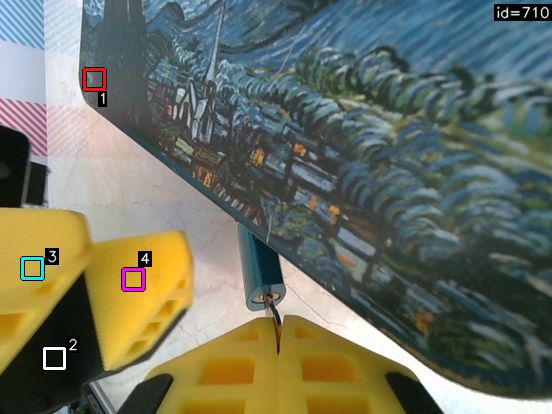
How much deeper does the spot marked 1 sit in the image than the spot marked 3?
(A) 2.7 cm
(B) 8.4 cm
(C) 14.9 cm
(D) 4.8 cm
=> (D)
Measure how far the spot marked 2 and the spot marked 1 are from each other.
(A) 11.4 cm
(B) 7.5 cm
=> (A)
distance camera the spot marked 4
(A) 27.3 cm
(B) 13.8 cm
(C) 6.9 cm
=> (B)
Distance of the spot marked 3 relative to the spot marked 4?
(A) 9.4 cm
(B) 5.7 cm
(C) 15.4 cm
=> (B)
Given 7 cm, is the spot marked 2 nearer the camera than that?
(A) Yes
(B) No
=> (B)
